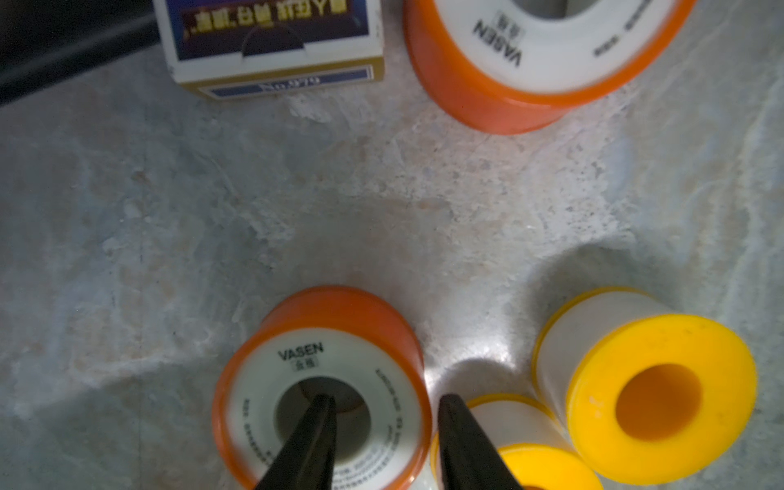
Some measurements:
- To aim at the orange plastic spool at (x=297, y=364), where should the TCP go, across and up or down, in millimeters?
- left: 27mm; up: 23mm
